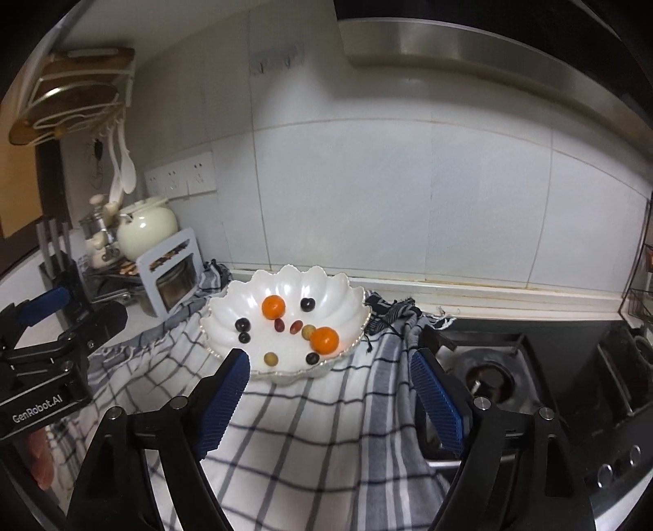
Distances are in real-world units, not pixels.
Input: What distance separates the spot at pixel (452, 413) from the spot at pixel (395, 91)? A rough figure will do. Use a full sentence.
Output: distance from the spot at pixel (452, 413) to the spot at pixel (395, 91) is roughly 450 mm
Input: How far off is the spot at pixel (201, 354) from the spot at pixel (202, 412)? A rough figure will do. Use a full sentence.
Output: The spot at pixel (201, 354) lies at a distance from the spot at pixel (202, 412) of about 388 mm.
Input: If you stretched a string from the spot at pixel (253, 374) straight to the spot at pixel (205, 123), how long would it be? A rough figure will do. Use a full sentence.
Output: The distance from the spot at pixel (253, 374) to the spot at pixel (205, 123) is 501 mm.
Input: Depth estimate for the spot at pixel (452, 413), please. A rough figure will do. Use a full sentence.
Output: Measured from the camera, the spot at pixel (452, 413) is 69 mm away.
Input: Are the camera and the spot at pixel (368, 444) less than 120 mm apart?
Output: nope
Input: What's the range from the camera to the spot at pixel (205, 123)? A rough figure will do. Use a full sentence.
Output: The camera sees the spot at pixel (205, 123) at a depth of 414 mm.
